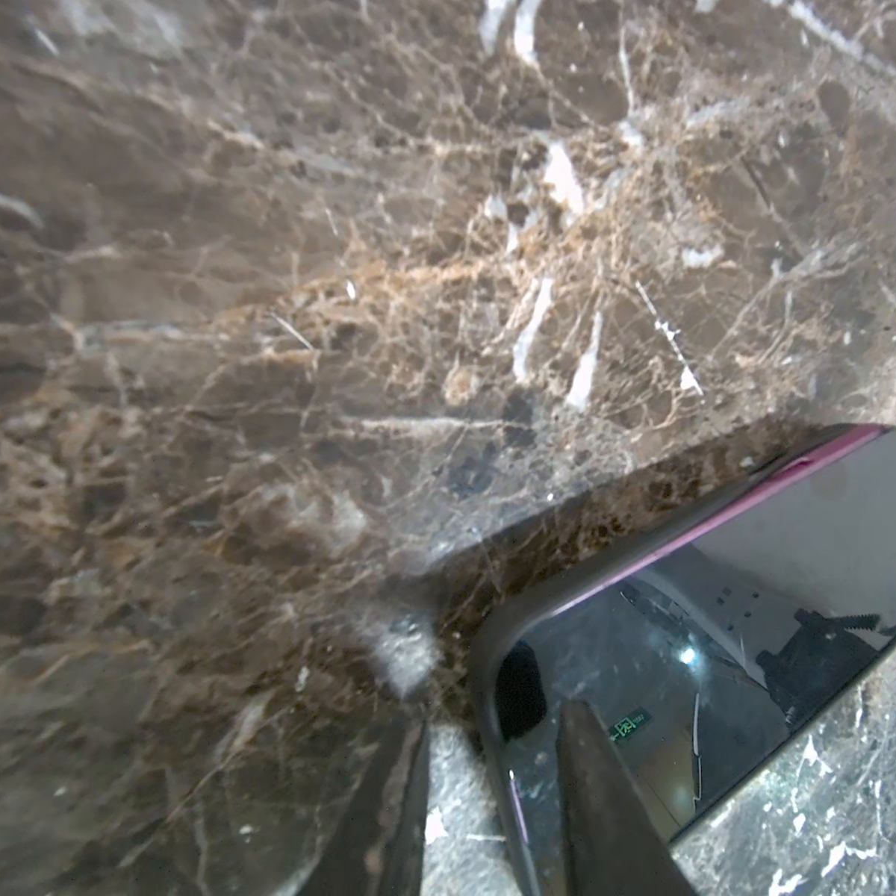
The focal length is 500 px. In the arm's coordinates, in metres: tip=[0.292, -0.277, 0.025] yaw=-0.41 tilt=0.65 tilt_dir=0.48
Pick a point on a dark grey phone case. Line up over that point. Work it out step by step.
Dark grey phone case: at (493, 644)
Spot straight below the gripper: (478, 727)
Gap right in the picture: about 0.003 m
Gap up in the picture: about 0.015 m
Picture right, in the arm's axes = (cos(yaw), sin(yaw)) = (cos(-0.41), sin(-0.41)) = (0.917, -0.399)
Picture up, in the arm's axes = (-sin(yaw), cos(yaw)) = (0.399, 0.917)
Move = gap right * picture right + gap up * picture up = 0.003 * (0.917, -0.399) + 0.015 * (0.399, 0.917) = (0.009, 0.013) m
New position = tip + move = (0.292, -0.277) + (0.009, 0.013) = (0.301, -0.264) m
Distance to move = sqrt(0.009^2 + 0.013^2) = 0.016 m
Lined up before moving (within 0.02 m)? 0.016 < 0.02, so yes
